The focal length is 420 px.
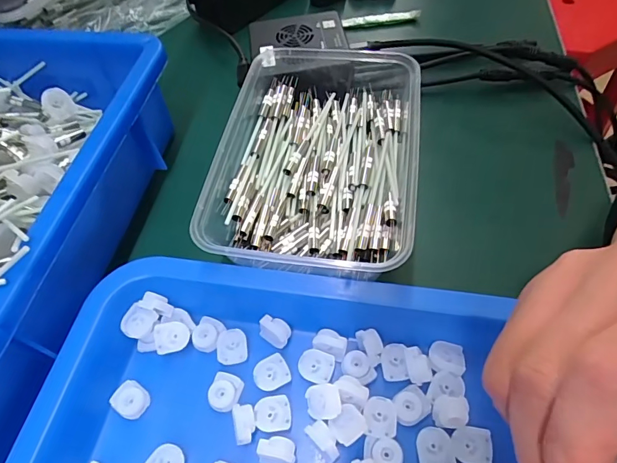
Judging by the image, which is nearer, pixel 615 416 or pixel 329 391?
pixel 615 416

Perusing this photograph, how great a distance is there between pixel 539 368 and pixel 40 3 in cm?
46.2

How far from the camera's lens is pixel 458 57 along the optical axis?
1.203 ft

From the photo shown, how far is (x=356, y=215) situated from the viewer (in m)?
0.240

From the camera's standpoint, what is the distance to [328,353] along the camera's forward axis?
0.753ft

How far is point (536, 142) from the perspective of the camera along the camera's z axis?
0.327 meters

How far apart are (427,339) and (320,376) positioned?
0.063 metres

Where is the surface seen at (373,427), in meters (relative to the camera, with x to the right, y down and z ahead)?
(0.033, 0.098, 0.209)

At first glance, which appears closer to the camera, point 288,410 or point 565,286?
point 565,286

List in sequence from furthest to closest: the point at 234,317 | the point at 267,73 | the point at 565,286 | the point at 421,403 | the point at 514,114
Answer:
the point at 514,114 > the point at 267,73 > the point at 234,317 > the point at 421,403 > the point at 565,286

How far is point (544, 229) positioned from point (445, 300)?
0.383ft

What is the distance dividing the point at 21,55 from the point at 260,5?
229 millimetres

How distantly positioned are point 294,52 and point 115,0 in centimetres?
25.8

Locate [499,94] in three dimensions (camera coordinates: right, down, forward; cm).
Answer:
(16.7, -11.9, 36.4)

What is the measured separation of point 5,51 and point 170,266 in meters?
0.224

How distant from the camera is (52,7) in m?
0.376

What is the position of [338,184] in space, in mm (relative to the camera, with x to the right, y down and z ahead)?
(19, -30, 262)

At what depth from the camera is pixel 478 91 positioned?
0.364m

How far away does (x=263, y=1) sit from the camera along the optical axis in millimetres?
435

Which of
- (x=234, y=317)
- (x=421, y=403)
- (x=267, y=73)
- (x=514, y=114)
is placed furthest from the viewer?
(x=514, y=114)

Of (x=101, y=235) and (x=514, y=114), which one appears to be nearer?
(x=101, y=235)

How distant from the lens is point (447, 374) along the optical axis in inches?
8.65

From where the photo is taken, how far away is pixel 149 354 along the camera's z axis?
0.242 meters
